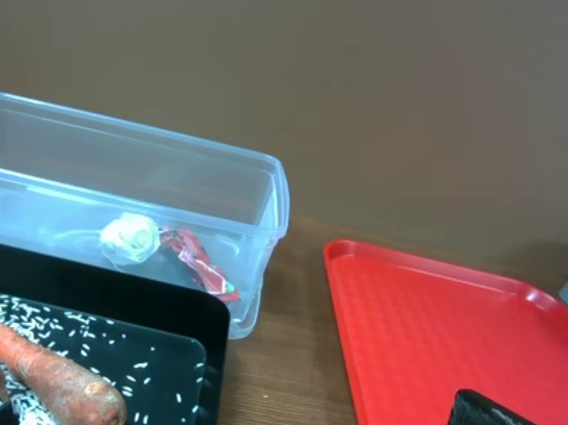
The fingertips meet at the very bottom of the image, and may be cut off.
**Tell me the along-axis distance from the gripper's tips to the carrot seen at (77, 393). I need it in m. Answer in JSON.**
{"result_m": 0.122}

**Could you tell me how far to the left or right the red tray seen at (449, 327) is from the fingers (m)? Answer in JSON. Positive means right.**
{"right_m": 0.223}

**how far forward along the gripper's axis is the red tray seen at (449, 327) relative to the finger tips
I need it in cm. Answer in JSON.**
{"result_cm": 31.1}

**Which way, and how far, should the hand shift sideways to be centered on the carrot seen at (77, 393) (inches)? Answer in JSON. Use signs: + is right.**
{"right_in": -3.4}

